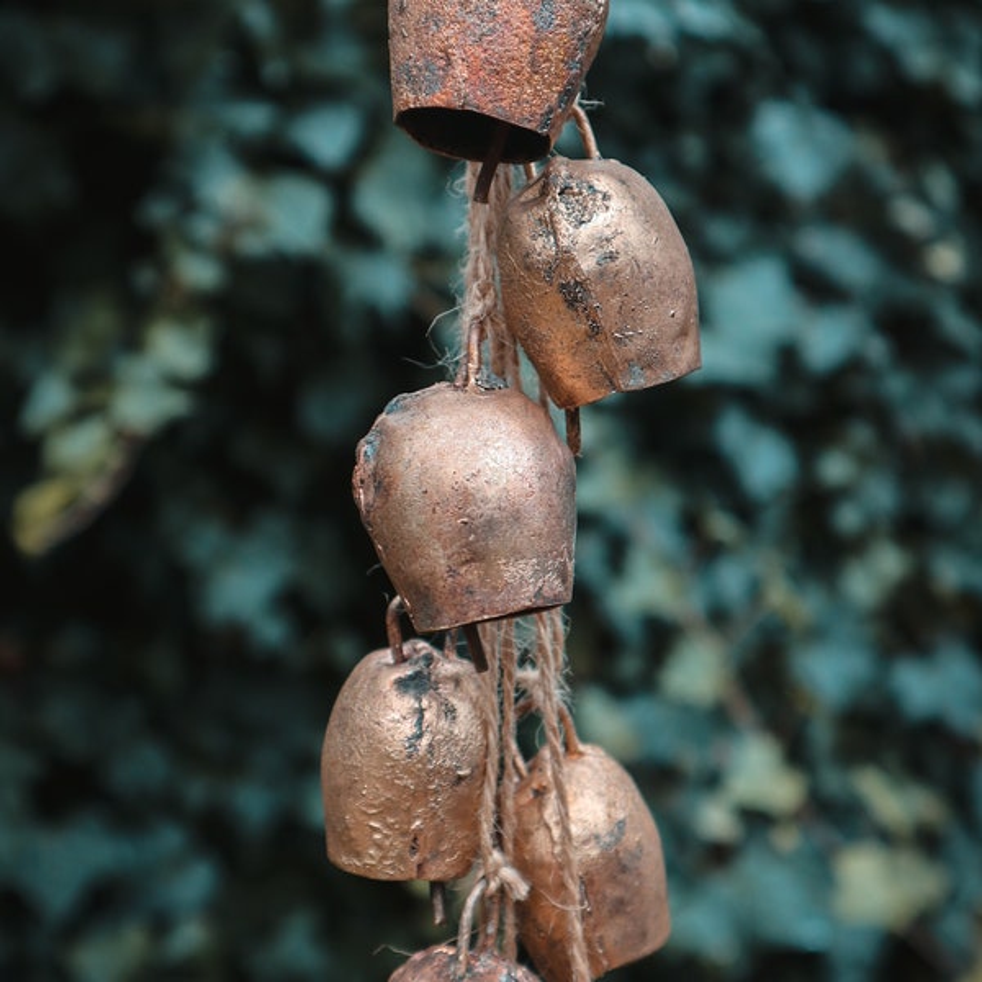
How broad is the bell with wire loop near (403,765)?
Probably around 4.6 centimeters.
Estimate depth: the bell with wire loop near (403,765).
Around 57.0 centimeters.
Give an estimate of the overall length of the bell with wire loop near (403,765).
I'd say 8.0 centimeters.
